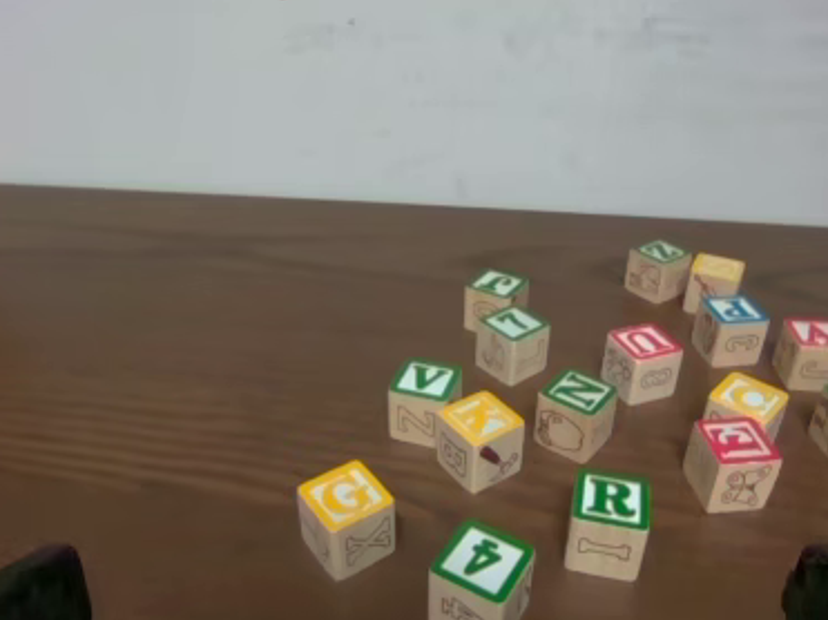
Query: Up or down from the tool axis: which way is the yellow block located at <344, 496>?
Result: Down.
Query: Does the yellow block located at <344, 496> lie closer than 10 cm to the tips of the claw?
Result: No.
